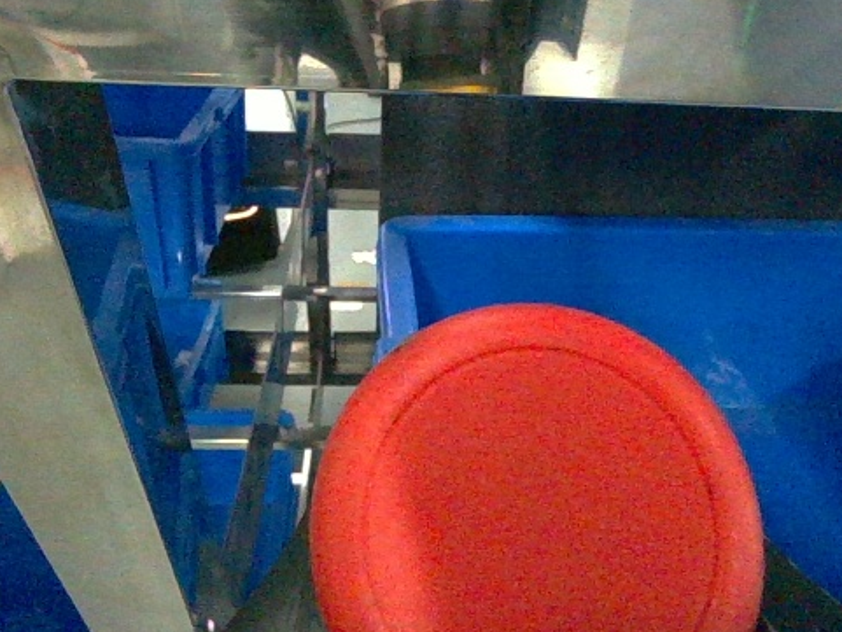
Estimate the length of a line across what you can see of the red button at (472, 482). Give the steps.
Actual size ≈ 4.0 cm
Edge pixels: (315, 482), (753, 482)
Size in pixels = 753 − 315 = 438 px
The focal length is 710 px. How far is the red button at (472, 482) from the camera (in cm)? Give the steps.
Distance = focal length × actual size ÷ size in pixels = 710 × 4.0 ÷ 438 = 6.5 cm
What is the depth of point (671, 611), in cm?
6.1
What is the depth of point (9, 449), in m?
0.173
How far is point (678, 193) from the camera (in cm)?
46.8
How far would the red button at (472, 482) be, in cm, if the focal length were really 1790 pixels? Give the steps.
Distance = focal length × actual size ÷ size in pixels = 1790 × 4.0 ÷ 438 = 16.3 cm
